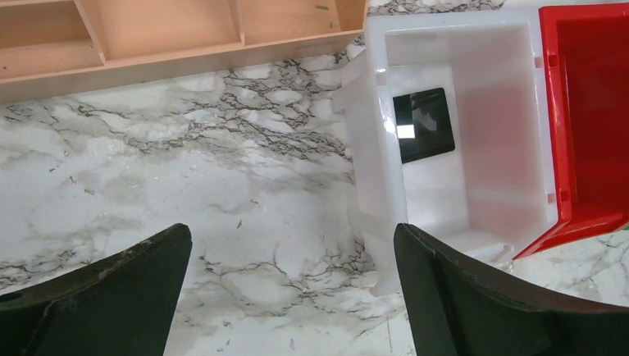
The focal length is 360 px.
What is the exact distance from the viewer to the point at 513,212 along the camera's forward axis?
257mm

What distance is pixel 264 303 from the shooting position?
26.7 cm

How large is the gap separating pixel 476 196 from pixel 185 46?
0.831ft

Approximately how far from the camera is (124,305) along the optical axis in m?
0.092

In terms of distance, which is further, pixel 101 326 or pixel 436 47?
pixel 436 47

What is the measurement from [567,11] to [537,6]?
11.0cm

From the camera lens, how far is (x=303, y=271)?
274 millimetres

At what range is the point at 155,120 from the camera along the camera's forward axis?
24.4cm

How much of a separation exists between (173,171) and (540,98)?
250 mm

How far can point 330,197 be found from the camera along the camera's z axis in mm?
278

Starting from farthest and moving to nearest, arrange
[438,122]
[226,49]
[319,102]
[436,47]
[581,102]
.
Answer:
[581,102]
[438,122]
[319,102]
[436,47]
[226,49]

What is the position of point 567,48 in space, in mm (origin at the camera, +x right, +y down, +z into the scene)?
(205, -105, 290)

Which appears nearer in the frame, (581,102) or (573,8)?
(573,8)

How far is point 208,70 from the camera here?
9.89 inches

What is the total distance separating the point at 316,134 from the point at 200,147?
0.087 m

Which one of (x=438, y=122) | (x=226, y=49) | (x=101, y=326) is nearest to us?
(x=101, y=326)

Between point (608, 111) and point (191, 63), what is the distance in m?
0.333

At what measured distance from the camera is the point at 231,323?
261 mm

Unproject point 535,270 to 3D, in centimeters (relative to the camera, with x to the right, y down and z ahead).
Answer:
(20.9, 8.7, 33.2)

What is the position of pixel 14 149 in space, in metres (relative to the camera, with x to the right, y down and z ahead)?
(-0.193, -0.018, 0.224)

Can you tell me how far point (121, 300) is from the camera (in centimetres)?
9.1

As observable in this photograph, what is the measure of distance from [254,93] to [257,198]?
78mm

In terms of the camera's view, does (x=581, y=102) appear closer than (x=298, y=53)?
No
